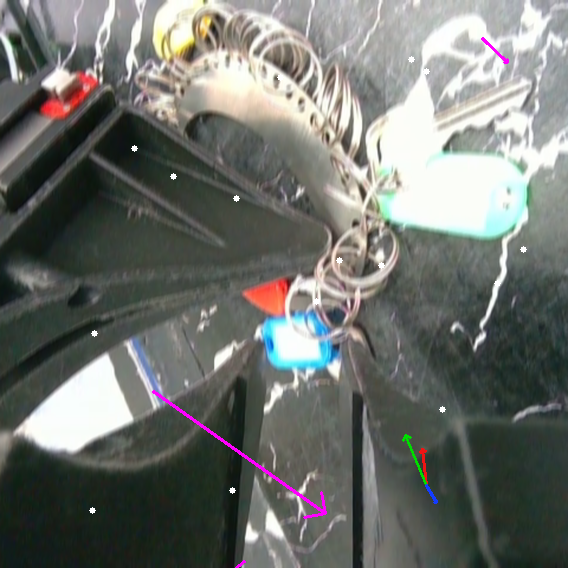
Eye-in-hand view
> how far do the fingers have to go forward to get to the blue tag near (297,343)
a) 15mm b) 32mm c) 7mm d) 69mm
b
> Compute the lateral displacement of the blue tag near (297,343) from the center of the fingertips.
3mm to the left
